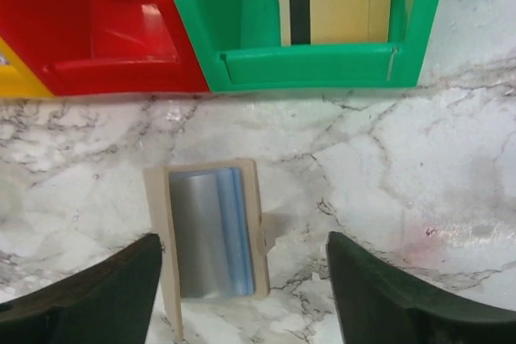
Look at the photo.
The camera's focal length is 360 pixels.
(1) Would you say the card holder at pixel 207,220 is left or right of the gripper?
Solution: left
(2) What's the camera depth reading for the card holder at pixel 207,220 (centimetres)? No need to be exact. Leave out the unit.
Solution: 26
